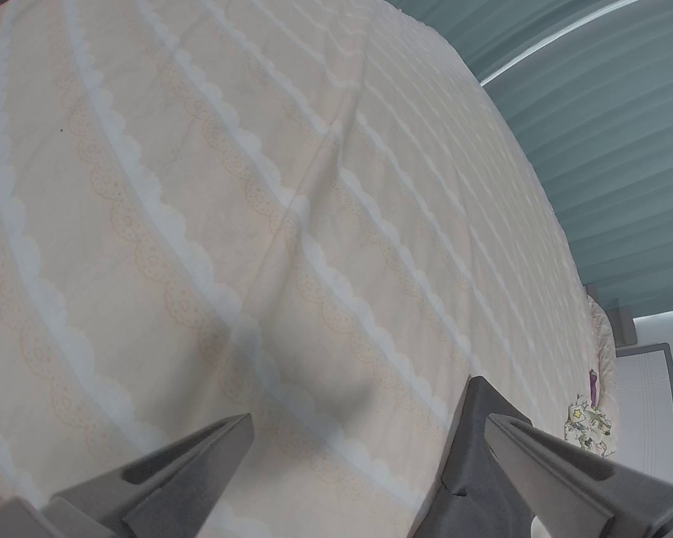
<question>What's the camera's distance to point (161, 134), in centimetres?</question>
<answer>I'd estimate 14 cm.</answer>
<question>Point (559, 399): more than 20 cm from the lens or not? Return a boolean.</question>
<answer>true</answer>
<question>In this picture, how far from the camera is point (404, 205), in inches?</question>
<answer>The camera is 10 in from point (404, 205).</answer>
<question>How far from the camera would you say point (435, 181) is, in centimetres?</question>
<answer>That's 30 cm.</answer>
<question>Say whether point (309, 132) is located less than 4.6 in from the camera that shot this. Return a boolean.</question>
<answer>false</answer>
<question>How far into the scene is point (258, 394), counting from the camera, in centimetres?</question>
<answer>Its depth is about 13 cm.</answer>
